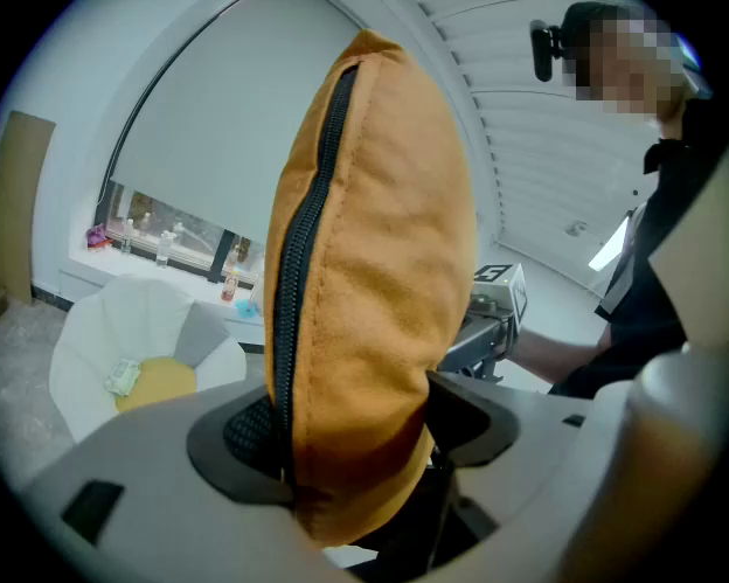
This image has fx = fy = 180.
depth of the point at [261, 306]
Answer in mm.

1090 millimeters

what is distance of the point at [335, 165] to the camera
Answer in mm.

54 millimeters

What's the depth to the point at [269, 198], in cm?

95.1 centimeters

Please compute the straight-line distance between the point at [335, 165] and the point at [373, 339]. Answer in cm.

6.3 centimeters

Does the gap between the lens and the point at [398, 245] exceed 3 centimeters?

yes

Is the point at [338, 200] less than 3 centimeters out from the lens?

no

